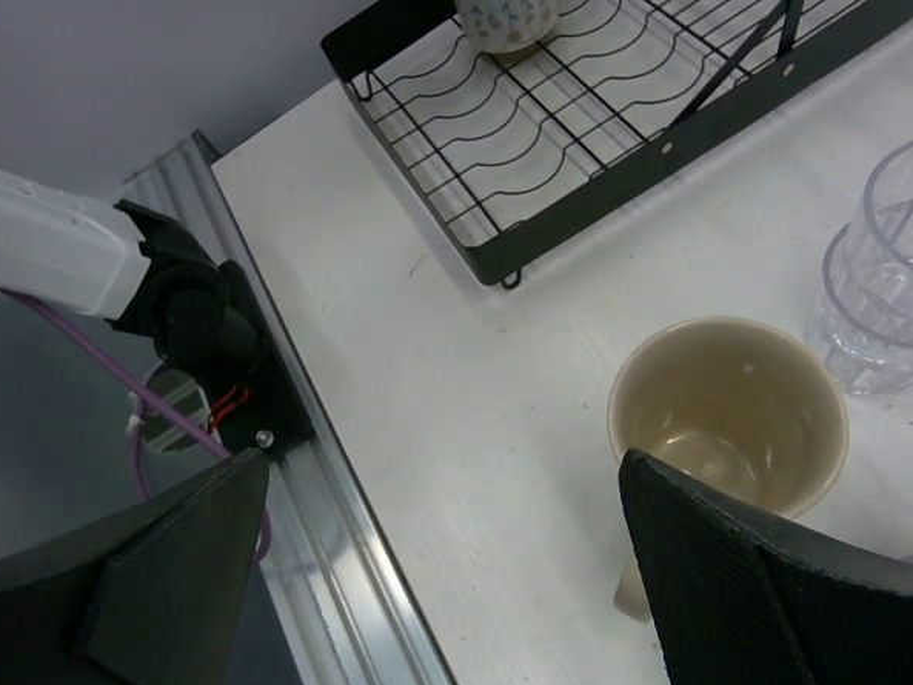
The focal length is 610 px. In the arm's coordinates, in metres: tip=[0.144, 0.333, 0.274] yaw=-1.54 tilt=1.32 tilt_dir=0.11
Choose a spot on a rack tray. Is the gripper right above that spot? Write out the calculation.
Rack tray: pixel (522, 147)
Spot straight below the gripper: (568, 575)
Error right in the picture ≈ -0.006 m
Error up in the picture ≈ 0.326 m
Picture right, in the arm's axes = (cos(yaw), sin(yaw)) = (cos(-1.54), sin(-1.54)) = (0.031, -1.000)
Picture up, in the arm's axes = (-sin(yaw), cos(yaw)) = (1.000, 0.031)
Move = error right · picture right + error up · picture up = -0.006 · (0.031, -1.000) + 0.326 · (1.000, 0.031) = (0.326, 0.016) m
Target = tip + move = (0.144, 0.333) + (0.326, 0.016) = (0.470, 0.349) m
Length of the move = √(0.326² + 0.016²) = 0.326 m
Lined up (within 0.02 m)? 0.326 ≥ 0.02, so no
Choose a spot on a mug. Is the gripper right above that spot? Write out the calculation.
Mug: pixel (725, 399)
Spot straight below the gripper: (568, 575)
Error right in the picture ≈ 0.095 m
Error up in the picture ≈ 0.074 m
Picture right, in the arm's axes = (cos(yaw), sin(yaw)) = (cos(-1.54), sin(-1.54)) = (0.031, -1.000)
Picture up, in the arm's axes = (-sin(yaw), cos(yaw)) = (1.000, 0.031)
Move = error right · picture right + error up · picture up = 0.095 · (0.031, -1.000) + 0.074 · (1.000, 0.031) = (0.077, -0.093) m
Target = tip + move = (0.144, 0.333) + (0.077, -0.093) = (0.221, 0.240) m
Length of the move = √(0.077² + (-0.093)²) = 0.121 m
Lined up (within 0.02 m)? 0.121 ≥ 0.02, so no
